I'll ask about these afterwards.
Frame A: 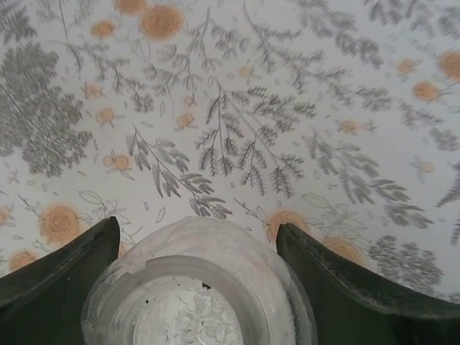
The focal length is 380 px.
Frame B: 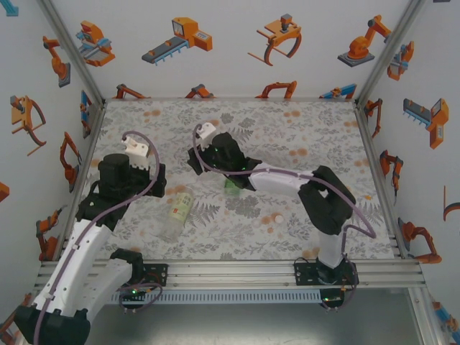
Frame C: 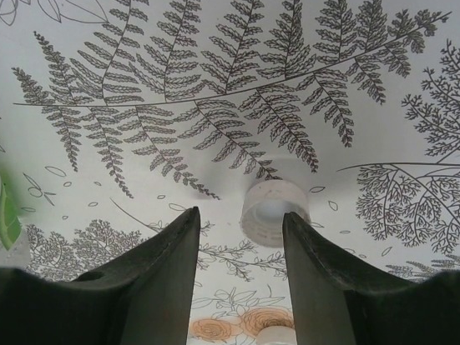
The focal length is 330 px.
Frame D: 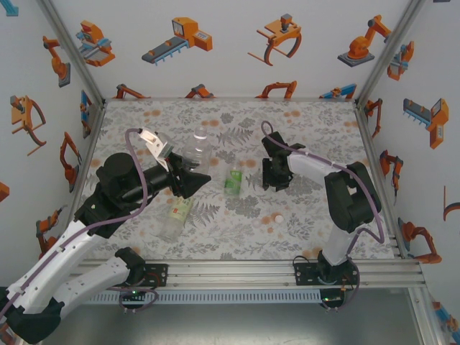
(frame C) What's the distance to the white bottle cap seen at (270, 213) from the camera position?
The white bottle cap seen at (270, 213) sits about 150 mm away.
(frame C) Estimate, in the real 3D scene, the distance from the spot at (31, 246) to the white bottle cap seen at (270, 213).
Close to 144 mm.
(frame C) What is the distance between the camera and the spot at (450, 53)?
Depth: 107 mm.
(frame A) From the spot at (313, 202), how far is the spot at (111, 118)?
Around 179 mm, point to point.
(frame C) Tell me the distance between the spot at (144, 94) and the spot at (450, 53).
They're about 111 mm apart.
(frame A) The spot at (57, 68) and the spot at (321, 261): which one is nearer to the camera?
The spot at (321, 261) is closer.
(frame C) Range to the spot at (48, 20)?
119 mm.
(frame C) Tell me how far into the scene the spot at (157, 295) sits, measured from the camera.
Close to 78 mm.
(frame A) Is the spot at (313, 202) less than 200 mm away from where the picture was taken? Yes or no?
No
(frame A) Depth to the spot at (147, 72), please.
It's 333 mm away.
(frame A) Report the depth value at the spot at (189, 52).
Somewhere near 339 mm.
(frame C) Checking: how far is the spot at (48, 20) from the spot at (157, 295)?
About 104 mm, straight-line.
